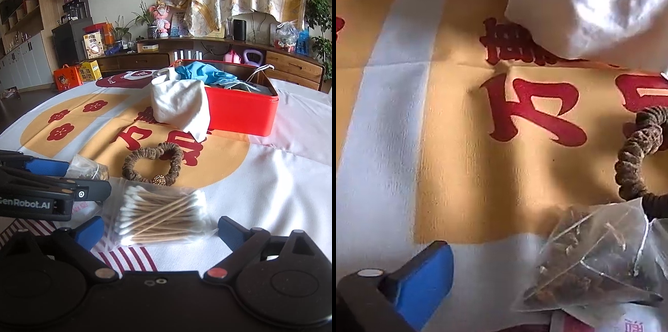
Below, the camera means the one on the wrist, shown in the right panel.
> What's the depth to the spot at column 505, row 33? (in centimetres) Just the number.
27.9
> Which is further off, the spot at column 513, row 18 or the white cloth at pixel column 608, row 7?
spot at column 513, row 18
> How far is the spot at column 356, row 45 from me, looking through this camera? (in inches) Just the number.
10.3
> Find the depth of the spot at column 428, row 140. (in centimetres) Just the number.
20.8
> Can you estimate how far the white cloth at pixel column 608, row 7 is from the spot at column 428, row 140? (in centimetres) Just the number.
12.1
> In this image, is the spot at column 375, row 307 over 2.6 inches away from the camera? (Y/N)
Y
